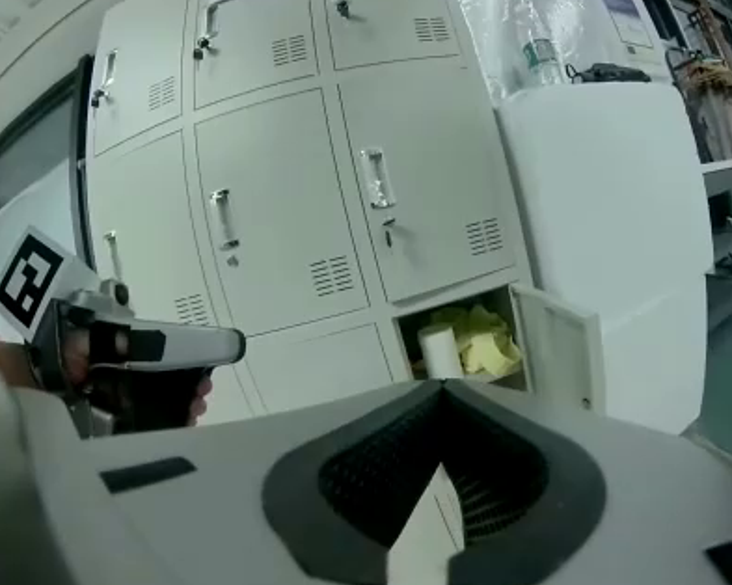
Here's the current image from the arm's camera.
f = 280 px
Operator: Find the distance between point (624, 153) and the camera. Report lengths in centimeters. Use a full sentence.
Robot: The distance from the camera to point (624, 153) is 36.1 centimeters.
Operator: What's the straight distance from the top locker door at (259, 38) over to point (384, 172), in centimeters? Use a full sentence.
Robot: From the top locker door at (259, 38) to point (384, 172) it is 39.8 centimeters.
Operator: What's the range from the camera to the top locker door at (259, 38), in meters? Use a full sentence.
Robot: In this image, the depth of the top locker door at (259, 38) is roughly 0.445 meters.
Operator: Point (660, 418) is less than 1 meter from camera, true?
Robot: yep
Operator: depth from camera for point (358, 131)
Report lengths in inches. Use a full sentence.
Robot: Point (358, 131) sits 18.3 inches from the camera.
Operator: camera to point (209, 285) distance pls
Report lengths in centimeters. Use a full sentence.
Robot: Along the camera's viewing axis, point (209, 285) is 53.9 centimeters out.
